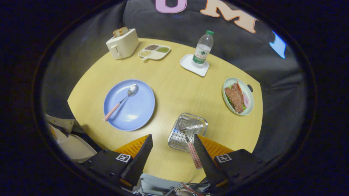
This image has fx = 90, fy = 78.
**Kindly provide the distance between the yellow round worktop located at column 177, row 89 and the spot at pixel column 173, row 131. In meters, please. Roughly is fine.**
~0.18 m.

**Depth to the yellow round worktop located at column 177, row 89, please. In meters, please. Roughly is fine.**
~0.35 m.

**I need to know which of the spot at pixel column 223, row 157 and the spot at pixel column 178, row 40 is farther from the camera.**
The spot at pixel column 178, row 40.

